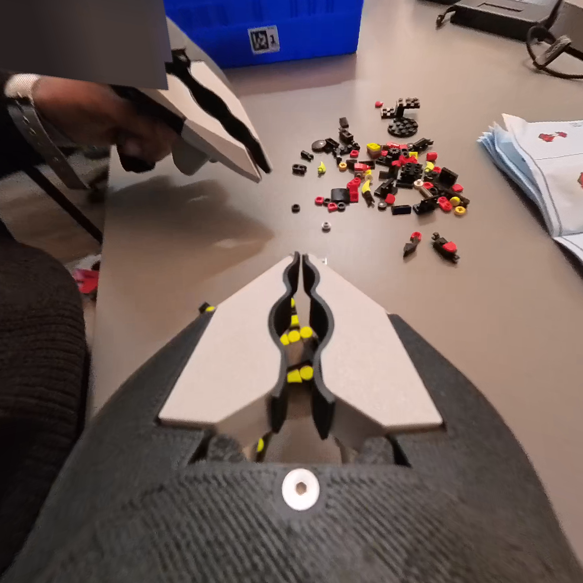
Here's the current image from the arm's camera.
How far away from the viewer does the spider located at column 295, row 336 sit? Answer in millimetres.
189

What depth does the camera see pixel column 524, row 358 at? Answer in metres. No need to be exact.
0.18

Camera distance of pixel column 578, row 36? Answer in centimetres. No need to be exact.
38

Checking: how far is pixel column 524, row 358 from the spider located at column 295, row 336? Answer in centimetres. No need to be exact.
14

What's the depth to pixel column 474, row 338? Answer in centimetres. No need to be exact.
19

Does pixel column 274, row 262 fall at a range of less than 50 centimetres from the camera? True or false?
True

